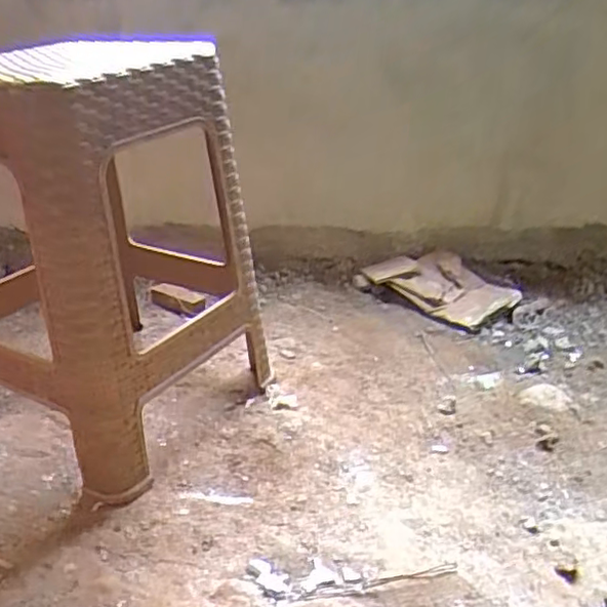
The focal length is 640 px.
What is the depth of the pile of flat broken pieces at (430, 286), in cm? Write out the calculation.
Edge pixels: (359, 276), (522, 297)
Real size ≈ 33.6 cm
Apparent size = √((522 − 359)² + (297 − 276)²) = 164 px
Depth = focal length × real size ÷ apparent size = 640 × 33.6 ÷ 164 = 131.1 cm
